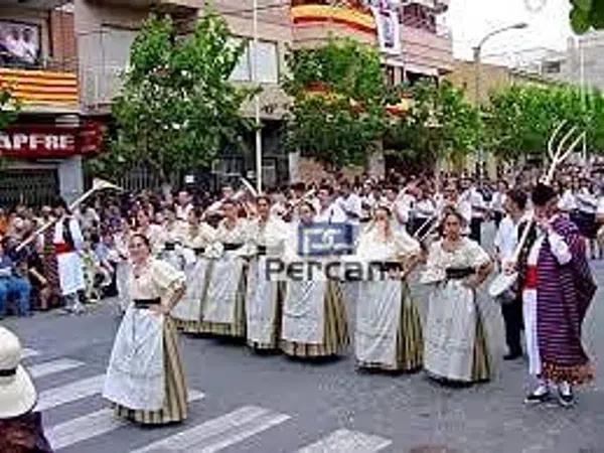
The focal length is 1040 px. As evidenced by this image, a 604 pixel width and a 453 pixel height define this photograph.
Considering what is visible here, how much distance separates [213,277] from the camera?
1191cm

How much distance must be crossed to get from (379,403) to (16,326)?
6797mm

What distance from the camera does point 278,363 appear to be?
416 inches

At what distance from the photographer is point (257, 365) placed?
10516 millimetres

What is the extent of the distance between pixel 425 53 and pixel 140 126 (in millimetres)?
22313

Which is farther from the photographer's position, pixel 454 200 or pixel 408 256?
pixel 454 200

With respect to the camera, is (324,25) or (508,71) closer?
(324,25)

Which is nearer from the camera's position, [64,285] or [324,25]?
[64,285]

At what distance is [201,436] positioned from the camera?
8.12 meters

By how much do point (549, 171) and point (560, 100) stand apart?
4017cm

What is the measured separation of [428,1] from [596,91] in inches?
805

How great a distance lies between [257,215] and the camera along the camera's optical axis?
38.4 ft

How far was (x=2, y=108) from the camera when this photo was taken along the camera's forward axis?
1780 cm

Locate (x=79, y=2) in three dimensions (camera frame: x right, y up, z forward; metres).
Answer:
(-5.31, 5.34, 24.73)

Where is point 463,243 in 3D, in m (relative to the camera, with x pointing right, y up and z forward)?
(1.45, -0.15, 9.29)

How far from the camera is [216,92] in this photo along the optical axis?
22.4 m

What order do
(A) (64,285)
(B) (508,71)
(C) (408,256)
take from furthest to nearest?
(B) (508,71)
(A) (64,285)
(C) (408,256)

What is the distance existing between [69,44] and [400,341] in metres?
16.5

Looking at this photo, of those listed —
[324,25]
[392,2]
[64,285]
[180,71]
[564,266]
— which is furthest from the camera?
[392,2]

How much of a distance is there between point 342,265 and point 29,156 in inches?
506

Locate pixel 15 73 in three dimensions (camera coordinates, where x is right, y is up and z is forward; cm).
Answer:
(-596, 318, 2161)

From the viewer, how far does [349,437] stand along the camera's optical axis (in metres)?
7.89

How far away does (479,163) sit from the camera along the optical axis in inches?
1609
